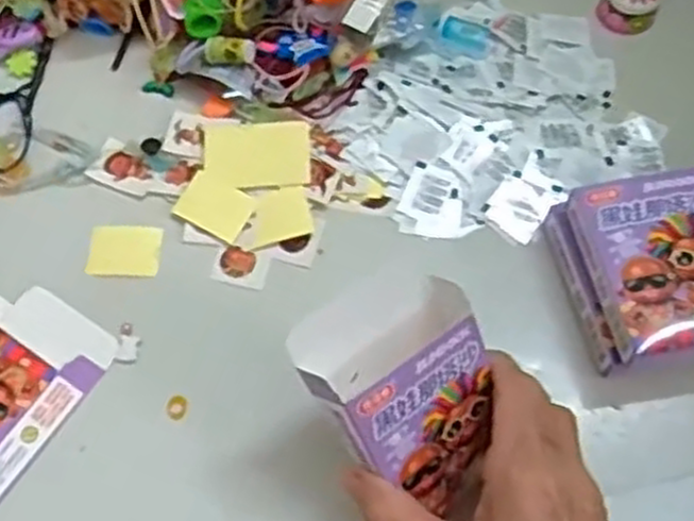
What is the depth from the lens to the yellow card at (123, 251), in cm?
45.9
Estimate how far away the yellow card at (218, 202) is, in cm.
46.6
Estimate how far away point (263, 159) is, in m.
0.47
